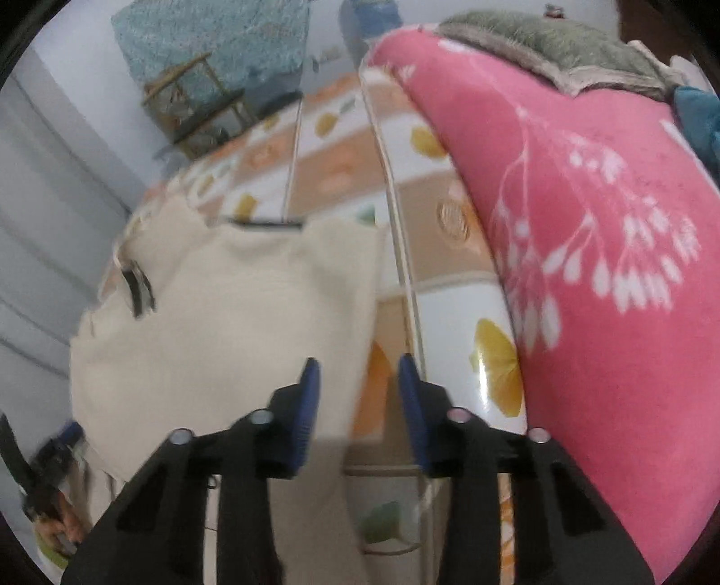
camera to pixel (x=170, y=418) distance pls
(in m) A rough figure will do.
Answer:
approx. 0.16 meters
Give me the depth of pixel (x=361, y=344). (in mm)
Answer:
approx. 145 millimeters
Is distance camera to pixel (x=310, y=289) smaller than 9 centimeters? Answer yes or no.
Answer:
no
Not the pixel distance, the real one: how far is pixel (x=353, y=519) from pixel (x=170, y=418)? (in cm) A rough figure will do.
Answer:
approx. 14 centimeters
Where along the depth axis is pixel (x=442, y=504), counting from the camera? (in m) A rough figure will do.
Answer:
approx. 0.10 meters
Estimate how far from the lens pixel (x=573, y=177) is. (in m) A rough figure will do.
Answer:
approx. 0.13 meters
